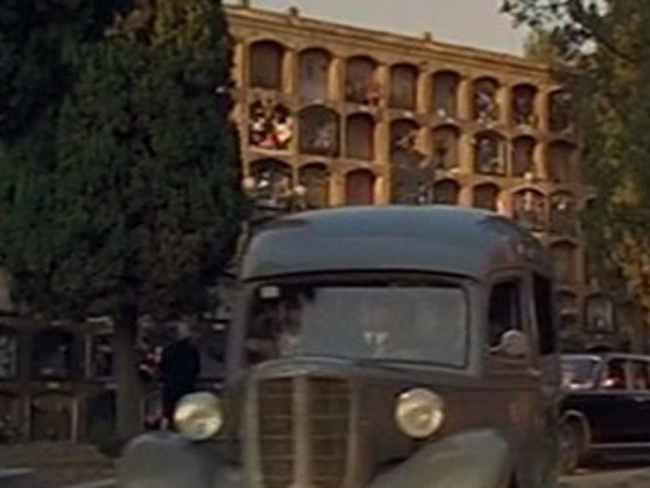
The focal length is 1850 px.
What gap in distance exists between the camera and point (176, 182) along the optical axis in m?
24.4

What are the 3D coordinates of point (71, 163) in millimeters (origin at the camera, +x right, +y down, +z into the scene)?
(-3371, -1065, 24597)

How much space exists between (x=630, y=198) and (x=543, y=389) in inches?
344

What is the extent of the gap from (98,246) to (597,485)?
7426 mm

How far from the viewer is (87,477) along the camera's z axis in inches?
839

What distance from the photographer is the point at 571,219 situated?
30.1 meters

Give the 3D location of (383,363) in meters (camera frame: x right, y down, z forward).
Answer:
(0.35, 0.71, 11.00)

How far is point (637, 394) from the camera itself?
26.1 metres

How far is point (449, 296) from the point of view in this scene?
1153 centimetres

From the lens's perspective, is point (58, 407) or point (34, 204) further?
point (58, 407)

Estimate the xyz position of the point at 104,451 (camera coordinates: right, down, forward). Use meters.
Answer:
(-3.03, 2.85, 25.31)

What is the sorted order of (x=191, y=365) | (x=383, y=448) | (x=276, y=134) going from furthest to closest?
(x=276, y=134)
(x=191, y=365)
(x=383, y=448)

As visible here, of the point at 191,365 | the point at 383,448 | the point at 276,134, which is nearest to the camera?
the point at 383,448

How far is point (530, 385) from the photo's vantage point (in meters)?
12.5

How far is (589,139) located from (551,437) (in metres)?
12.7

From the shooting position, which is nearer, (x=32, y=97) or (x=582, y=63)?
(x=32, y=97)

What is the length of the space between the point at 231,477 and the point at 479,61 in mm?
21920

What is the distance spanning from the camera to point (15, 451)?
87.0ft

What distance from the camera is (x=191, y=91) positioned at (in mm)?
24459

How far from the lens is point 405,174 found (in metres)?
30.5

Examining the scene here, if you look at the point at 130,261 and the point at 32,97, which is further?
the point at 130,261

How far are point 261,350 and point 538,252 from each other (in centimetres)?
257

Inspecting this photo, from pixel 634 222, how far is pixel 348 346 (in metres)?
12.0
